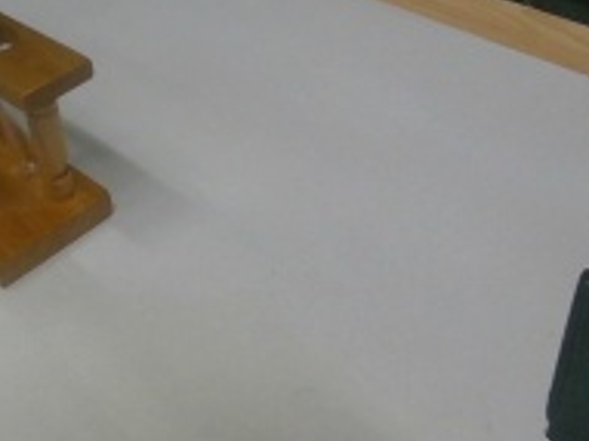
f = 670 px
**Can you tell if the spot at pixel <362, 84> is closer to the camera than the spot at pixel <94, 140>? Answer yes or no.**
no

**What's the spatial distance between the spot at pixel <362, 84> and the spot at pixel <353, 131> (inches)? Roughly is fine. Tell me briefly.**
Around 2 in, point to point.

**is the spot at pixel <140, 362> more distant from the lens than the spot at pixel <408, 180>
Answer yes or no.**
no

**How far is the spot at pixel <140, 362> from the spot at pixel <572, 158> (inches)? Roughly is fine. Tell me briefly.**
Somewhere around 10 in.

